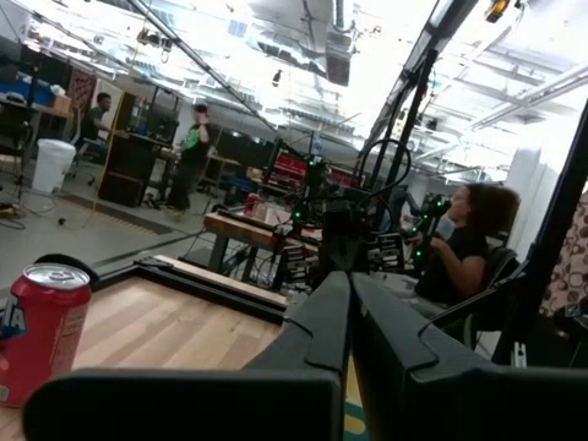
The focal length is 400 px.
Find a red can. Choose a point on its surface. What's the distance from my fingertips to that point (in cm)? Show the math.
Where the fingertips would meet: at (352, 293), depth: about 11.0 cm
Red can: at (45, 312), depth: about 35.5 cm
Forward = object depth - fingertip depth = 35.5 - 11.0 = 24.5 cm
Right of the fingertips: about -25.4 cm
Down from the fingertips: about 6.1 cm
Distance = sqrt(forward^2 + right^2 + down^2) = sqrt(24.5^2 + (-25.4)^2 + 6.1^2) = 35.8 cm
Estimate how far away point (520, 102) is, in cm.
457.8
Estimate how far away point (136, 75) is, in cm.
533.3
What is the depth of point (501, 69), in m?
4.223
